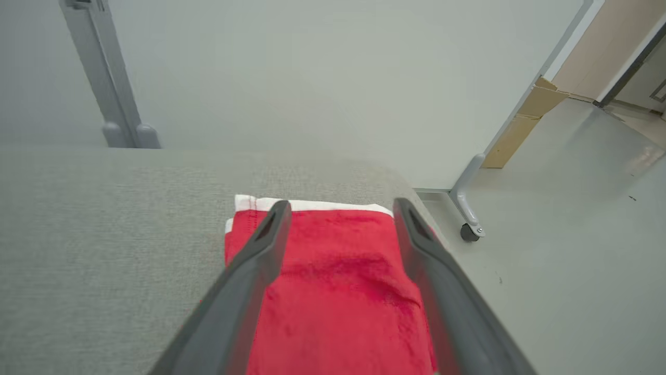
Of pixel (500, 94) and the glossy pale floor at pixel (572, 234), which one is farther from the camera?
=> the glossy pale floor at pixel (572, 234)
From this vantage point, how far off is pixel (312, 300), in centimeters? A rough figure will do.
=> 20 cm
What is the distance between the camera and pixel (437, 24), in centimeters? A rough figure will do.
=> 57 cm
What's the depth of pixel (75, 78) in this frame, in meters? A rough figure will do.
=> 0.49 m
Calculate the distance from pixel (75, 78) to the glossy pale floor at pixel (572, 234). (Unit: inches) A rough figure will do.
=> 63 in
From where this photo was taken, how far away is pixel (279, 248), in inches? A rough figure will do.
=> 4 in
